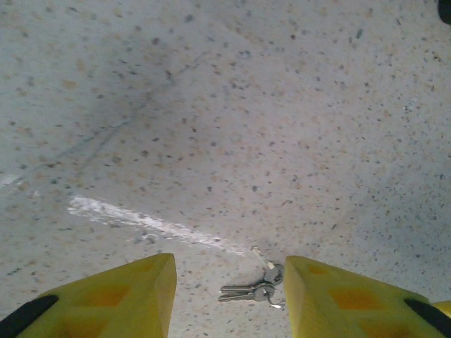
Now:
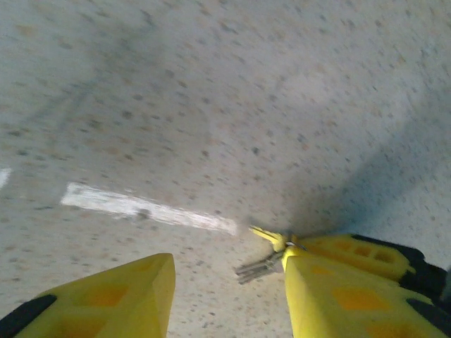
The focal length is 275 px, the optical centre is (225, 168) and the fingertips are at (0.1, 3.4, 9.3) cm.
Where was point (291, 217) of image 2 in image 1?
[283, 248]
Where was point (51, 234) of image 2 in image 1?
[68, 251]
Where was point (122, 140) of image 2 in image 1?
[138, 174]
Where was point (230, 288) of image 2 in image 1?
[223, 311]
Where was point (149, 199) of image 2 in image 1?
[156, 226]
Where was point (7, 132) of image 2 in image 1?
[42, 164]
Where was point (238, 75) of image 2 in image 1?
[242, 124]
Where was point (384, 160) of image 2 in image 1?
[371, 200]
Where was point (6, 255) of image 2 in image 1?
[28, 268]
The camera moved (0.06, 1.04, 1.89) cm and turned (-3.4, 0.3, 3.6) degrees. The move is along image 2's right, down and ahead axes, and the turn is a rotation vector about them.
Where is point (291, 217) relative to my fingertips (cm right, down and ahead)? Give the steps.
Same point in image 1: (283, 248)
Lens distortion: small
With the camera's turn undone = (283, 248) rotated by (3.4, -0.3, -3.6) degrees = (285, 227)
Parallax in y = 227 − 217 = 10 px
Pixels from centre = 227 − 168 = 59 px
Depth = (focal length × move down − pixels from centre × move ahead) / parallax = (275 × 1.04 − 59 × 1.89) / 10 = (286 − 111.51) / 10 = 174.49 / 10 = 17.4 cm
Right of the camera = (x − centre x) × depth / focal length = (291 − 225) × 17.4 / 275 = 4.2 cm
Down from the camera = (y − centre y) × depth / focal length = (217 − 168) × 17.4 / 275 = 3.1 cm
Offset = (right, down, depth) − fingertips = (4.2, 3.1, 17.4) − (0.1, 3.4, 9.3) = (4.1, -0.3, 8.1) cm
Would the fingertips close on that exact spot? no
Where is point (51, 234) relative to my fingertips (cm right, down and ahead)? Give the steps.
Same point in image 1: (68, 251)
Lens distortion: small
With the camera's turn undone = (68, 251) rotated by (3.4, -0.3, -3.6) degrees = (74, 243)
Parallax in x = 74 − 51 = 23 px
Pixels from centre = 74 − 225 = -151 px
Depth = (focal length × move right − pixels from centre × move ahead) / parallax = (275 × 0.06 − (-151) × 1.89) / 23 = (16.5 − (-285.39)) / 23 = 301.89 / 23 = 13.1 cm
Right of the camera = (x − centre x) × depth / focal length = (51 − 225) × 13.1 / 275 = -8.3 cm
Down from the camera = (y − centre y) × depth / focal length = (234 − 168) × 13.1 / 275 = 3.1 cm
Offset = (right, down, depth) − fingertips = (-8.3, 3.1, 13.1) − (0.1, 3.4, 9.3) = (-8.4, -0.3, 3.8) cm
Would the fingertips close on that exact spot? no
